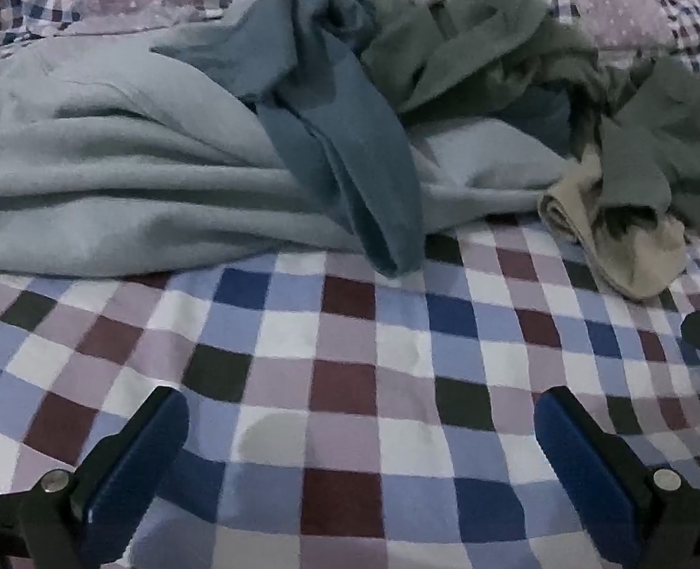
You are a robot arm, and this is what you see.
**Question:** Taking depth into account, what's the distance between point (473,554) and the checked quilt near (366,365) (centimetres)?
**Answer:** Around 8.5 cm, point to point.

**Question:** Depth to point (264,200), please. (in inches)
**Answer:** Looks like 7.7 in.

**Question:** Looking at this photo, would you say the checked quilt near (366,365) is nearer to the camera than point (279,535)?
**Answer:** no

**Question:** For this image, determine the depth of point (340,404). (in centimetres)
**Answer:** It's roughly 15.1 cm from the lens.

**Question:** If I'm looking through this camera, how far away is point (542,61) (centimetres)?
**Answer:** About 24.0 cm from the camera.

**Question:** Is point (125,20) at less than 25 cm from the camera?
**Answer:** no

